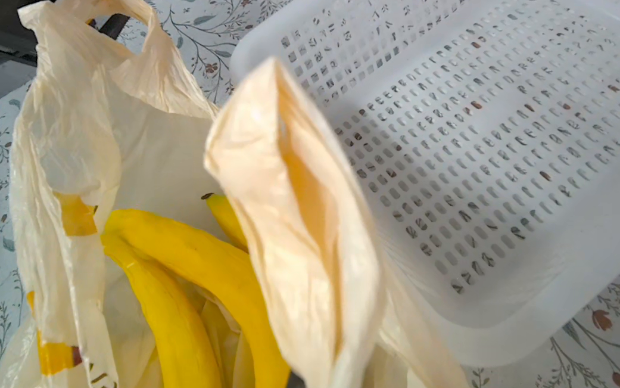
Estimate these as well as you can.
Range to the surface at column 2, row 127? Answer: 511 mm
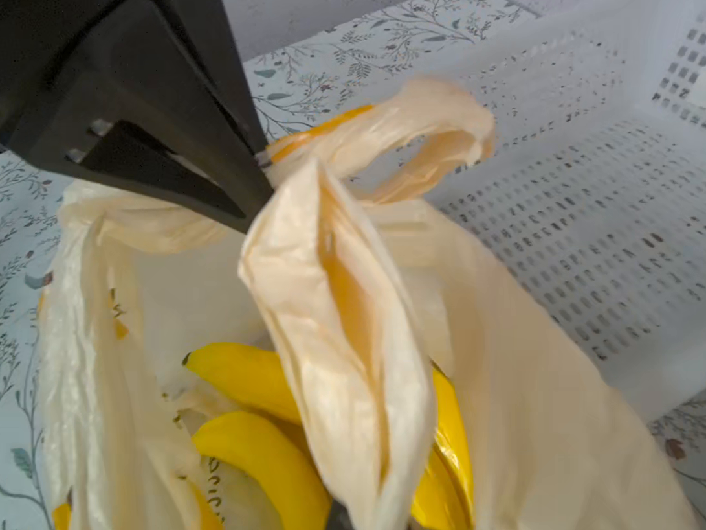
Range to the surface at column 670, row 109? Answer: 395 mm
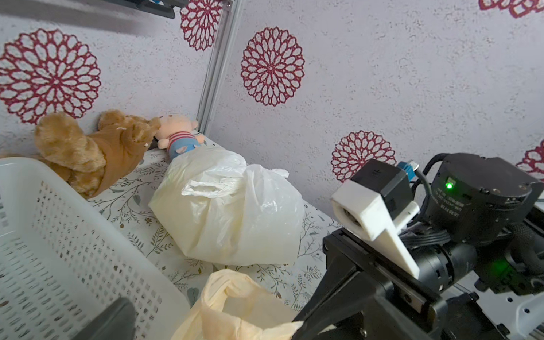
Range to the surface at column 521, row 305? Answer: 369 mm
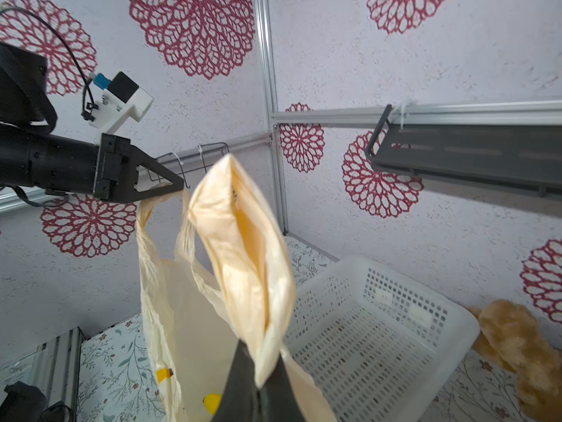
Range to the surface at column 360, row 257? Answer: 623 mm
